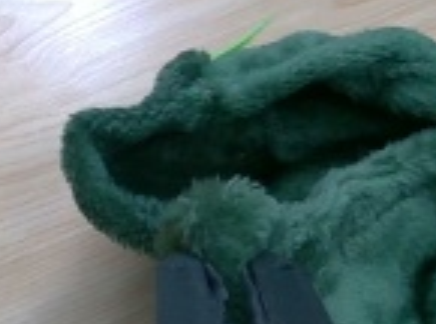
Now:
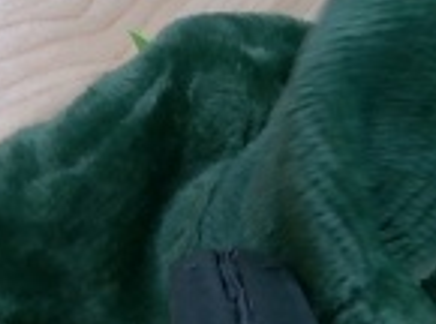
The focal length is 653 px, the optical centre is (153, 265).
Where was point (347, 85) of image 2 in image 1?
moved
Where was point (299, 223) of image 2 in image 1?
moved
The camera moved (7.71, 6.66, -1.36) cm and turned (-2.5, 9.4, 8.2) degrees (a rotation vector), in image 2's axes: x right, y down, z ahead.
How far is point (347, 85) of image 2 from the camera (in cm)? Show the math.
In image 1: it moved, so can't triangulate
Depth ≈ 9.4 cm
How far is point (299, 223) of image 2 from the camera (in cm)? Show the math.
In image 1: it moved, so can't triangulate
Depth ≈ 9.5 cm
